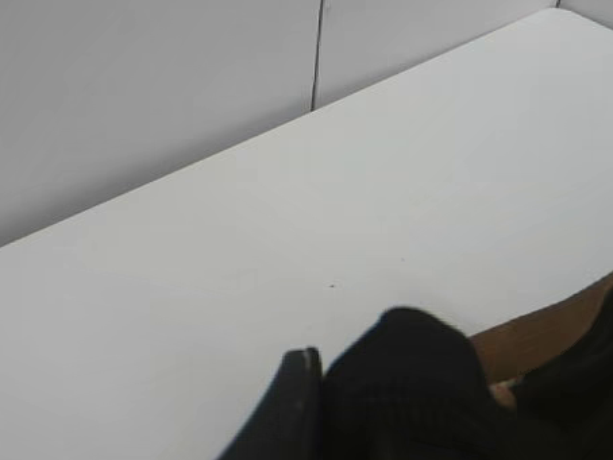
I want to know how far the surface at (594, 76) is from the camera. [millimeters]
676 mm
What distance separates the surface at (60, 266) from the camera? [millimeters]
447 mm
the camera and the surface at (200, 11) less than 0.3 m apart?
no
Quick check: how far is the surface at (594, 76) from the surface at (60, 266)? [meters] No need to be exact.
0.54 m
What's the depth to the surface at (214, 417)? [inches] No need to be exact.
15 in
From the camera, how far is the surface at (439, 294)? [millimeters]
451 mm
